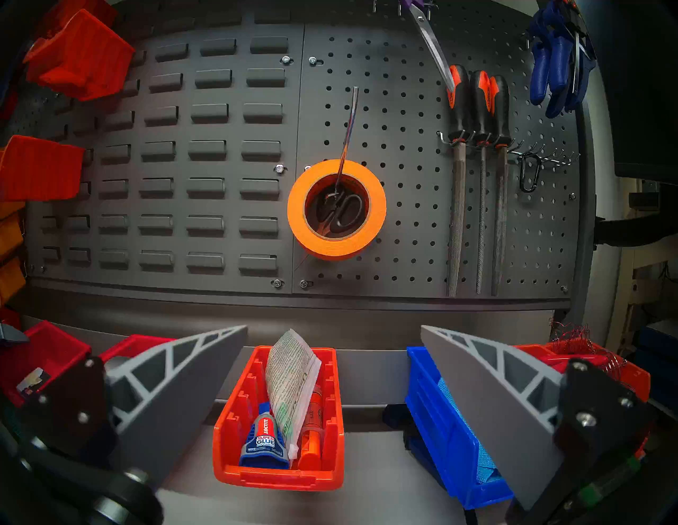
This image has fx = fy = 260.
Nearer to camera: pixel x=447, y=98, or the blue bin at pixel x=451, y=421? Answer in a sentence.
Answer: It looks like the blue bin at pixel x=451, y=421 is nearer.
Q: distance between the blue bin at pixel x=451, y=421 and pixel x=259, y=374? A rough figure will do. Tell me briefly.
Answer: Roughly 21 centimeters.
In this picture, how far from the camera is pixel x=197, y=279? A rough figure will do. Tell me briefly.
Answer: 34 centimeters, roughly.
